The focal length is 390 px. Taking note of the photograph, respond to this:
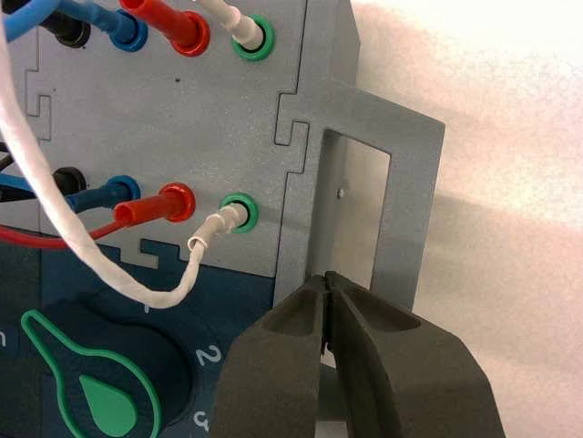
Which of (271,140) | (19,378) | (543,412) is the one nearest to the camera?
(271,140)

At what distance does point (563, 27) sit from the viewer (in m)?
0.17

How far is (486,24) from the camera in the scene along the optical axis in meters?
0.18

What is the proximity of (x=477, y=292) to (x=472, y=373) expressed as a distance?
147 mm

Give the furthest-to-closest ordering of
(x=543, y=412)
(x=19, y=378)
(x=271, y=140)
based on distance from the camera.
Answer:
(x=543, y=412) → (x=19, y=378) → (x=271, y=140)

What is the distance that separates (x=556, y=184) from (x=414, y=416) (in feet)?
0.55

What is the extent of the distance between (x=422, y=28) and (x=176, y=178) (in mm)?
142

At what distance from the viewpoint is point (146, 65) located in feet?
0.44

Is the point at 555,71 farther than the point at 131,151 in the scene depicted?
Yes

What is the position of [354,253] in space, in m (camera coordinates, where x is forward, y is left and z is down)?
(0.215, -0.035, 0.019)

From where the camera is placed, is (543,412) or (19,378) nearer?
(19,378)

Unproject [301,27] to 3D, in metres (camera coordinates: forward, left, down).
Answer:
(0.119, -0.003, -0.059)

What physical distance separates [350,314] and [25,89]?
0.14 meters

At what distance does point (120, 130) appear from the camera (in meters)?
0.14

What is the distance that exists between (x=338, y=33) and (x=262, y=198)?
0.194 ft

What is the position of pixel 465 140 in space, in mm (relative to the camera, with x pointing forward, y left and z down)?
(192, -88, -40)

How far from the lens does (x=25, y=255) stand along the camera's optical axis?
0.542 feet

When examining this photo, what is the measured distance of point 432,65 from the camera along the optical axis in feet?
0.62

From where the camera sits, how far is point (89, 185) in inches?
5.77

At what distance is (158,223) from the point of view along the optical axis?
142 mm

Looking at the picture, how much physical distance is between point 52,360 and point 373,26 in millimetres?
203

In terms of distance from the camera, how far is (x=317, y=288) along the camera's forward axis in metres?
0.12

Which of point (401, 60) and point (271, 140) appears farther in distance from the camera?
point (401, 60)
